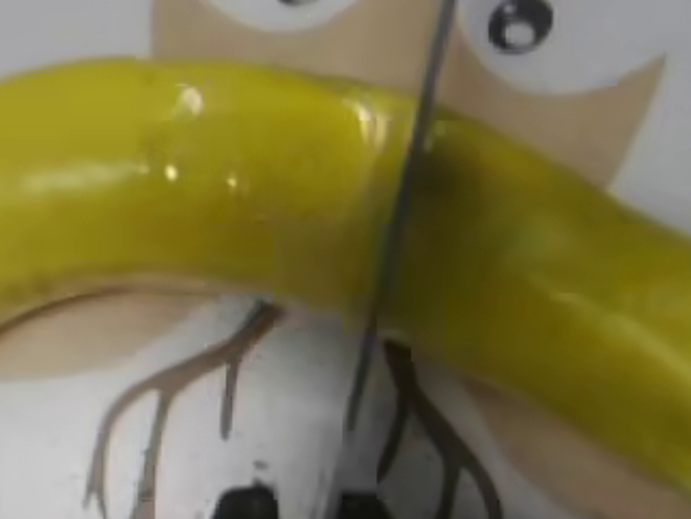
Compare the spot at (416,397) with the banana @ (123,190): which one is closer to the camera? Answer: The banana @ (123,190).
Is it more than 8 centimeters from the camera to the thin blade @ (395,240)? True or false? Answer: True.
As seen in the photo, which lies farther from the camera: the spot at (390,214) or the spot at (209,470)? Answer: The spot at (209,470).
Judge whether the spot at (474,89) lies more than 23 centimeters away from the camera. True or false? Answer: False.
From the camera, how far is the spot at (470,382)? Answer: ~17.0 centimeters.
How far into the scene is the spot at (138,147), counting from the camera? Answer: ~14.2 centimeters.
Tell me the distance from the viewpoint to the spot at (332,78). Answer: ~14.6 centimeters.
